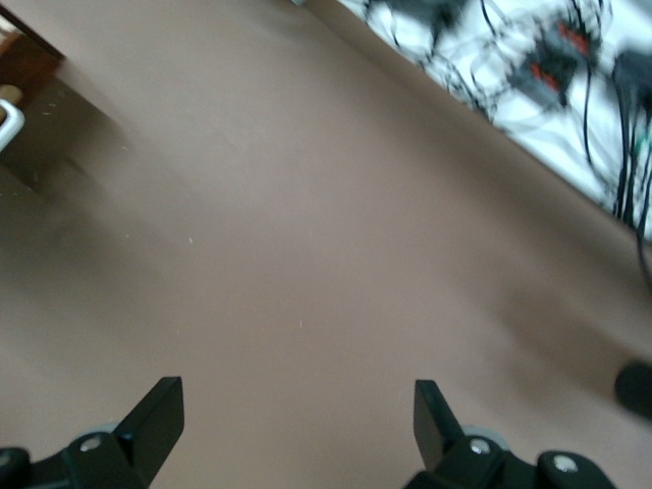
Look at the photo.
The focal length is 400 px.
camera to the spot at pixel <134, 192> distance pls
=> around 64.1 cm
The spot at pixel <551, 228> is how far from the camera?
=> around 64.1 cm
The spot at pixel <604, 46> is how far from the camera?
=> around 53.5 cm
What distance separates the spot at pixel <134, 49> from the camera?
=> around 65.7 cm
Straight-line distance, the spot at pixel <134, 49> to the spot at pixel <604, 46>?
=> around 71.7 cm
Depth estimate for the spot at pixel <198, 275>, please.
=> around 63.3 cm
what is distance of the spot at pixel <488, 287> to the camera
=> around 63.4 cm
